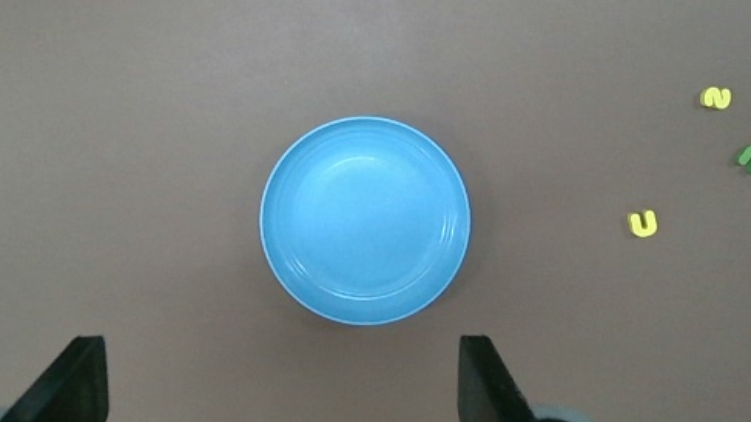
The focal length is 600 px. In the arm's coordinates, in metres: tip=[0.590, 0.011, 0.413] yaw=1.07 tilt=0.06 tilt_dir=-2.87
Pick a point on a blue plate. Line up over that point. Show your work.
Blue plate: pixel (364, 213)
Going straight down, the gripper lands at: (331, 169)
Gap right in the image ≈ 0.032 m
Gap up in the image ≈ -0.043 m
Image right, in the arm's axes = (cos(yaw), sin(yaw)) = (cos(1.07), sin(1.07)) = (0.480, 0.877)
Image up, in the arm's axes = (-sin(yaw), cos(yaw)) = (-0.877, 0.480)
Move = gap right * image right + gap up * image up = 0.032 * (0.480, 0.877) + (-0.043) * (-0.877, 0.480) = (0.053, 0.007) m
New position = tip + move = (0.590, 0.011) + (0.053, 0.007) = (0.643, 0.018) m
Length of the move = sqrt(0.053^2 + 0.007^2) = 0.053 m
Lined up to begin with (within 0.02 m)? 0.053 >= 0.02, so no
